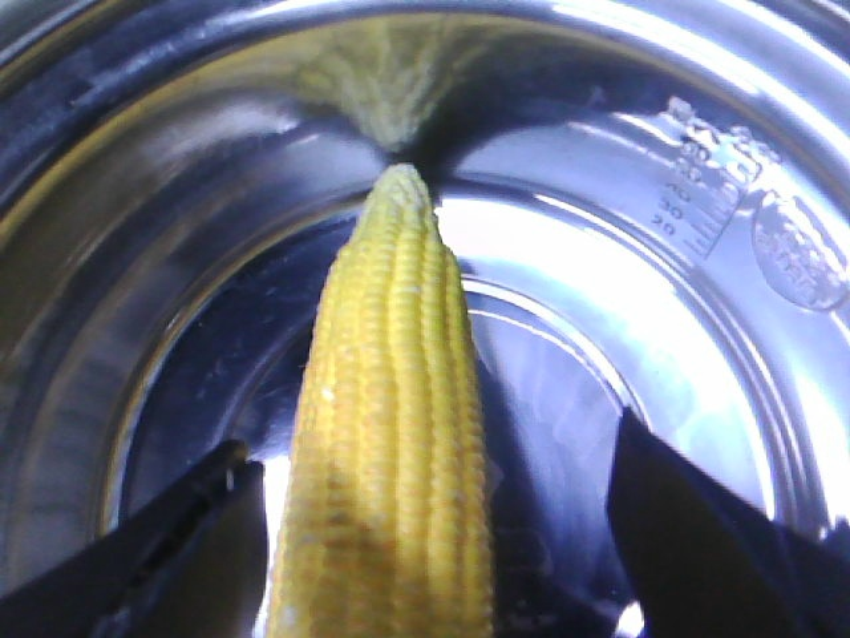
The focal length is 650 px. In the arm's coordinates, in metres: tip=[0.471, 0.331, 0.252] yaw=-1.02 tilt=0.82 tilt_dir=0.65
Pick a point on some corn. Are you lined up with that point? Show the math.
Corn: pixel (381, 557)
Where the gripper would land, going straight down: (443, 492)
Gap right in the image ≈ -0.011 m
Gap up in the image ≈ -0.011 m
Image right, in the arm's axes = (cos(yaw), sin(yaw)) = (cos(-1.02), sin(-1.02)) = (0.523, -0.852)
Image up, in the arm's axes = (-sin(yaw), cos(yaw)) = (0.852, 0.523)
Move = gap right * image right + gap up * image up = -0.011 * (0.523, -0.852) + (-0.011) * (0.852, 0.523) = (-0.015, 0.004) m
Goal = tip + move = (0.471, 0.331) + (-0.015, 0.004) = (0.456, 0.335) m
Distance to move = sqrt((-0.015)^2 + 0.004^2) = 0.016 m
Lined up (within 0.02 m)? 0.016 < 0.02, so yes
